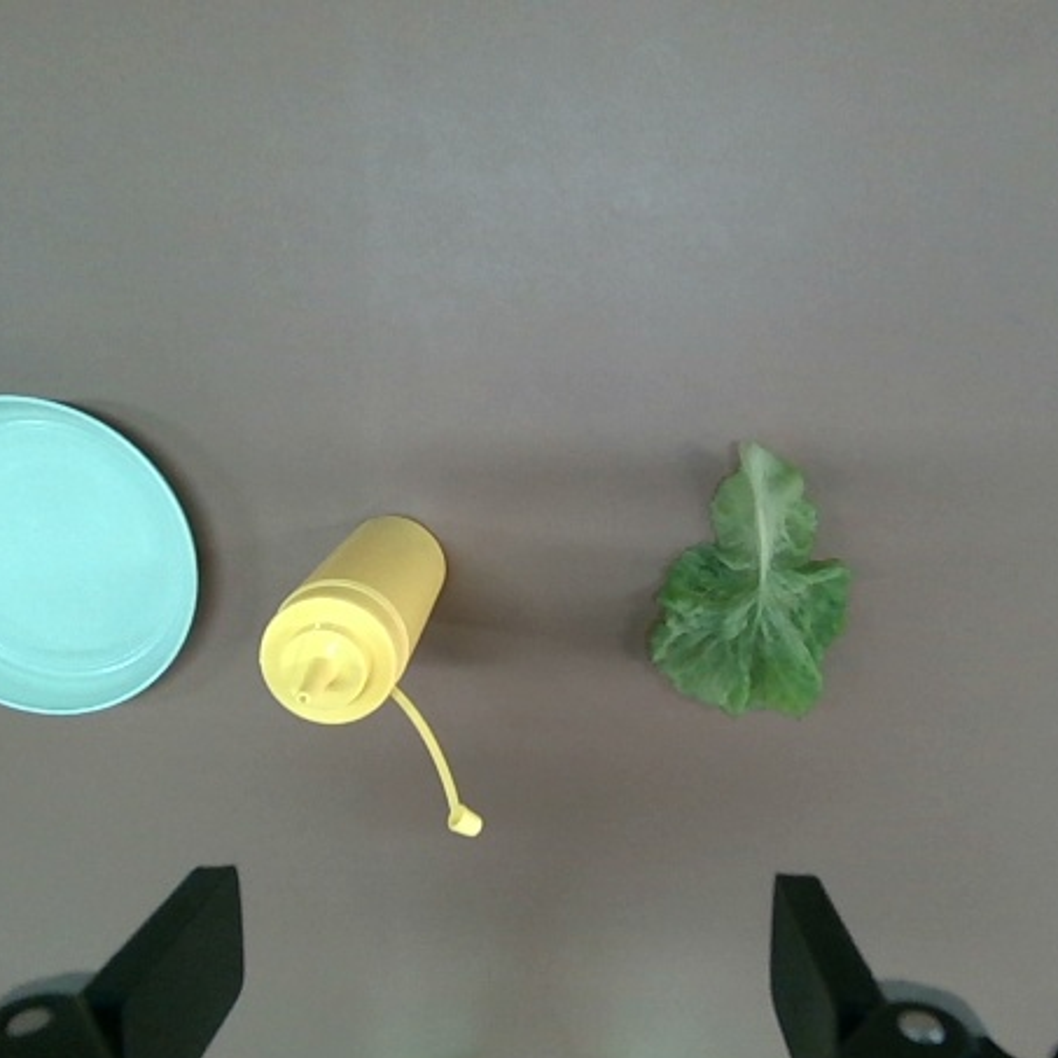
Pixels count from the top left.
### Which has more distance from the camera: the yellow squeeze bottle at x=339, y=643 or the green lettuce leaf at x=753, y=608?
It would be the green lettuce leaf.

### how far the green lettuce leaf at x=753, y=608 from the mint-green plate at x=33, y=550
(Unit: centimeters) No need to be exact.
approx 45 centimeters

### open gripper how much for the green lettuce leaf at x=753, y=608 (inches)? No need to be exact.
Around 4 inches, I'd say.

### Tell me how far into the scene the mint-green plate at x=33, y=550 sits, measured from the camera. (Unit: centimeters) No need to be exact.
56 centimeters.

